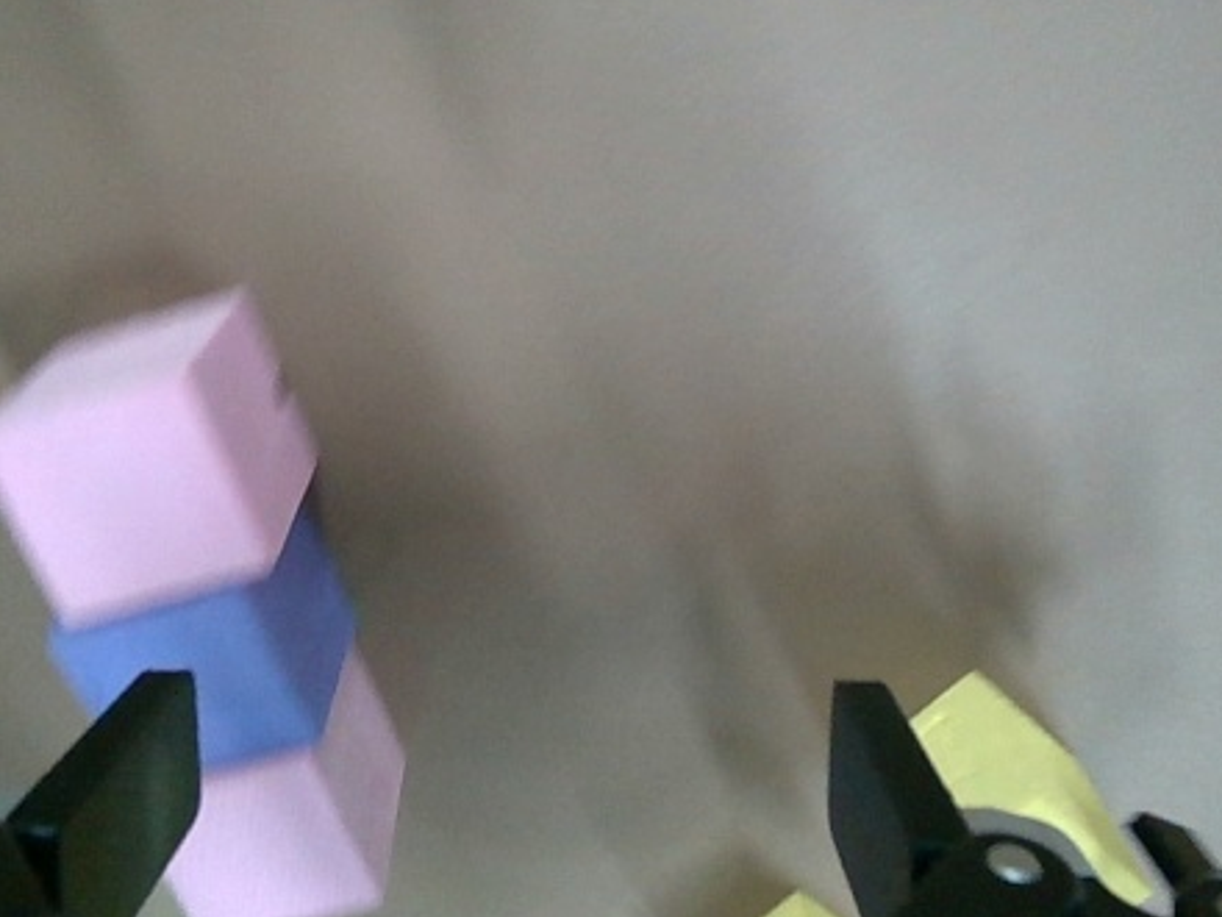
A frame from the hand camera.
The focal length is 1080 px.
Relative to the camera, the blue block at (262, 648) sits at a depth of 11.6 inches.
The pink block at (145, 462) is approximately 3.4 inches in width.
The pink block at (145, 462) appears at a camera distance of 10.7 inches.
